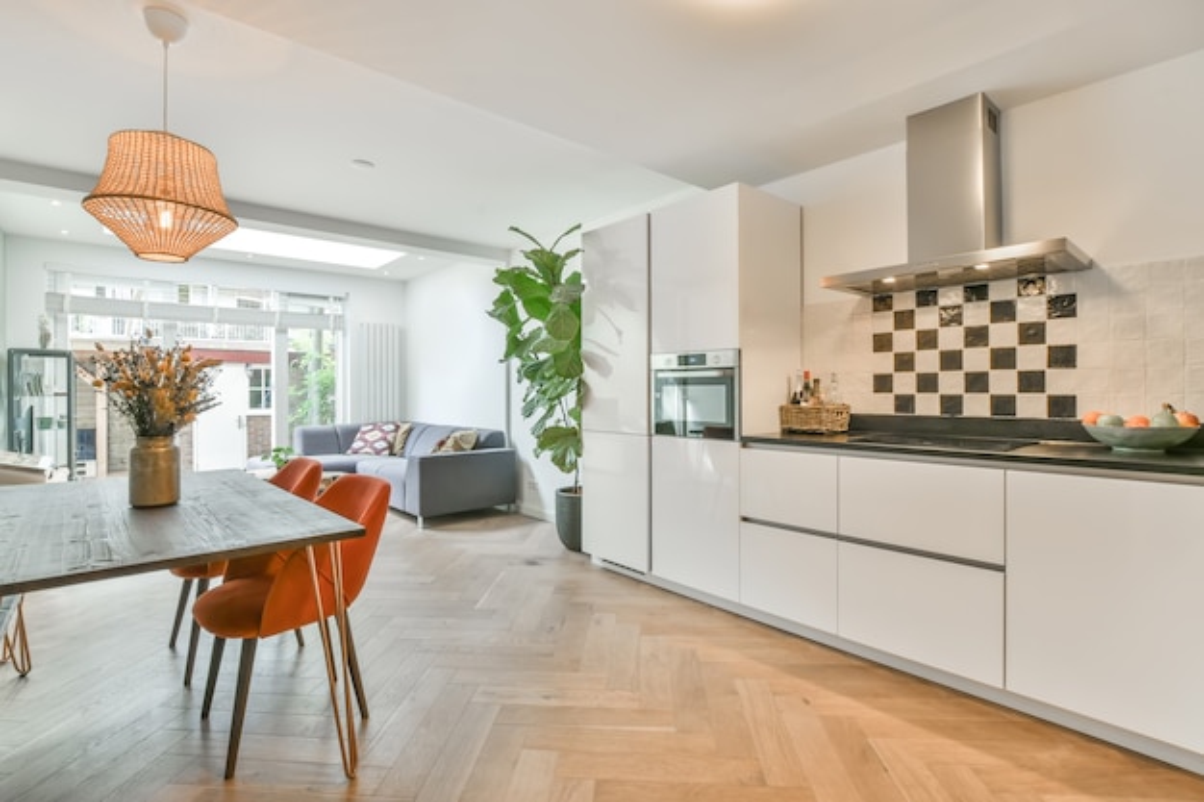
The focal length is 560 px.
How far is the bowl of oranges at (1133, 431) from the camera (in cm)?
191.6
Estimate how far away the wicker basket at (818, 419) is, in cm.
288.1
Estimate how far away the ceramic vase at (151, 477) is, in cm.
185.9
